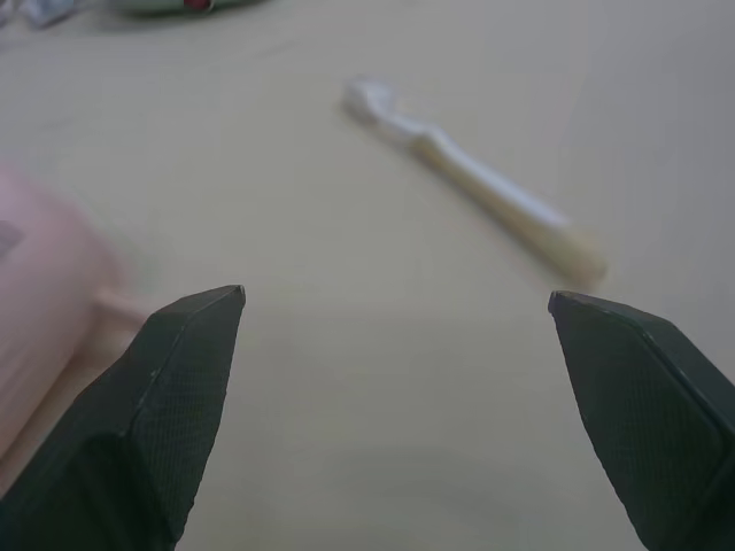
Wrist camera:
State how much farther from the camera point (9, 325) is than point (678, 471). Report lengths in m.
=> 0.059
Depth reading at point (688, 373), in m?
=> 0.064
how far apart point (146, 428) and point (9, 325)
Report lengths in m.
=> 0.092
